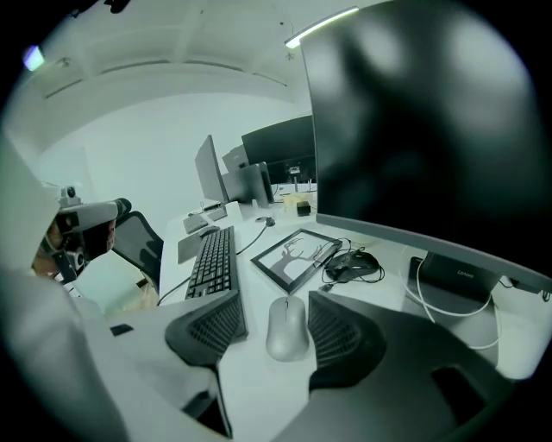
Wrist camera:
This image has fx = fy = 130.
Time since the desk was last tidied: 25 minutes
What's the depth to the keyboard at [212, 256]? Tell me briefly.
362 millimetres from the camera.

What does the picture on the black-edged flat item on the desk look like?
A dark, branching tree shape

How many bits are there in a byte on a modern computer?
Eight bits

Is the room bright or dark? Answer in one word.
Bright

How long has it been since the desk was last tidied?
It has been 25 minutes since the desk was last tidied.

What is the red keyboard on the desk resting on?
The keyboard is black; it's on a white desk.

